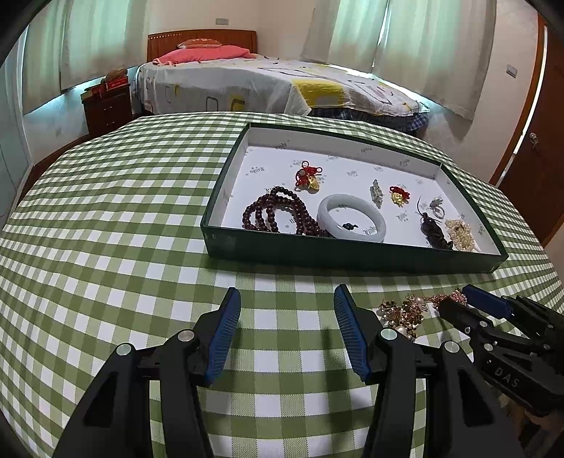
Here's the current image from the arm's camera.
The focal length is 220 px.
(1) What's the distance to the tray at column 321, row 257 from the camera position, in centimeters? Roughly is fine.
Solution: 16 centimeters.
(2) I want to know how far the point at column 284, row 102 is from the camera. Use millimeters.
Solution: 536 millimeters.
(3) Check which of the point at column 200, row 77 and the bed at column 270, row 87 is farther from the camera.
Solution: The point at column 200, row 77.
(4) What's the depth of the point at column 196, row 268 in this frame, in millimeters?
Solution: 160 millimeters.
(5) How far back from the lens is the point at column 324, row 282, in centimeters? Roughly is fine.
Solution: 16 centimeters.
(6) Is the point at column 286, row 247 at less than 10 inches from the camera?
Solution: Yep.
